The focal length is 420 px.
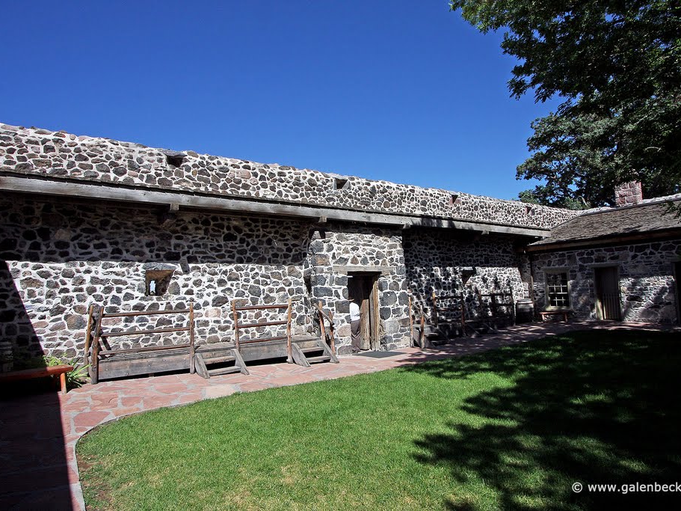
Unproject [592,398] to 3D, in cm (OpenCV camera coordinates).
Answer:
(297, 168, 495)

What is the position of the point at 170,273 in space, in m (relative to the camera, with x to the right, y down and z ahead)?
(-3.38, 0.35, 8.37)

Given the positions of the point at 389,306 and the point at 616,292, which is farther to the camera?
the point at 616,292

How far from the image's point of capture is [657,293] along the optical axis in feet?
39.9

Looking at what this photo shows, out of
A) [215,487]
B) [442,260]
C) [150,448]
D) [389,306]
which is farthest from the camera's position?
[442,260]

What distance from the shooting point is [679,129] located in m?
5.65

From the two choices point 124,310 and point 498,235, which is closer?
point 124,310

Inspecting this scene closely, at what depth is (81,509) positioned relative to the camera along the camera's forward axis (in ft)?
9.50

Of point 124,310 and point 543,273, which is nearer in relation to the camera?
point 124,310

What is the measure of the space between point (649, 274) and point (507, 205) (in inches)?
178

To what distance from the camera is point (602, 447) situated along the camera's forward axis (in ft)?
11.8

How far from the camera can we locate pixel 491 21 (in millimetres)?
9405

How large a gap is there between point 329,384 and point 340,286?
340cm

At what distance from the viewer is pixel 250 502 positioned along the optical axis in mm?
2982

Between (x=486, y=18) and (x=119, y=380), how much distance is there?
10.4 metres

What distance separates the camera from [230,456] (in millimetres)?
3747

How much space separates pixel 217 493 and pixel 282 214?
626 cm

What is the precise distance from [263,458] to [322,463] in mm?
543

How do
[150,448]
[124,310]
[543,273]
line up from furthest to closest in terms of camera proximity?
[543,273] > [124,310] > [150,448]

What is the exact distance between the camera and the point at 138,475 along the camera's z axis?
3.43 m

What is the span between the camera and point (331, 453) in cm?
375

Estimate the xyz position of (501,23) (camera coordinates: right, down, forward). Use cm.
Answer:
(358, -513, 931)

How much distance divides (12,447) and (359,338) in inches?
284
